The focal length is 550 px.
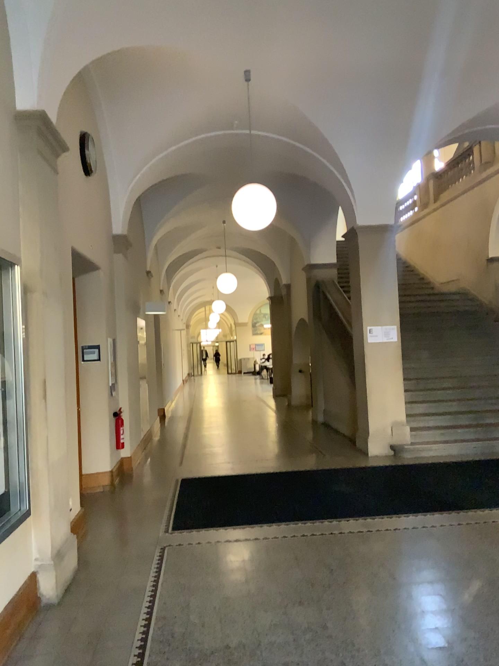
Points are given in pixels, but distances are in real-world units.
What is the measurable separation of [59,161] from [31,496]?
242 cm

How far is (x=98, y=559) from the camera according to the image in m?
4.30

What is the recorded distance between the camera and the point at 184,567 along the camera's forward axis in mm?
4055

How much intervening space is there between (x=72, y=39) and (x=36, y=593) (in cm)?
389

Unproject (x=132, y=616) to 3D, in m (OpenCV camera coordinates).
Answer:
(-0.70, 1.76, 3.36)

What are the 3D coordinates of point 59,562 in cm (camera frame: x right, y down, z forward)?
(-131, 164, 385)

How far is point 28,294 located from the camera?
3.55 m

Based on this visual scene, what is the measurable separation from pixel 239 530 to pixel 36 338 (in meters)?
2.48

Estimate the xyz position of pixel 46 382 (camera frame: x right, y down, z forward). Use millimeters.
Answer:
(-1357, 381, 3729)

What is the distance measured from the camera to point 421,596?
3461 millimetres

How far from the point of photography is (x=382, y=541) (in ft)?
14.5

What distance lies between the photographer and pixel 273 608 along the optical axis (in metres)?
3.37

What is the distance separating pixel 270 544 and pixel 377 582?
1.06 metres

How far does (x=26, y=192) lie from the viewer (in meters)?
3.69

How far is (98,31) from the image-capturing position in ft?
14.1

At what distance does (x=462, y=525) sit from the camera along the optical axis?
15.4ft
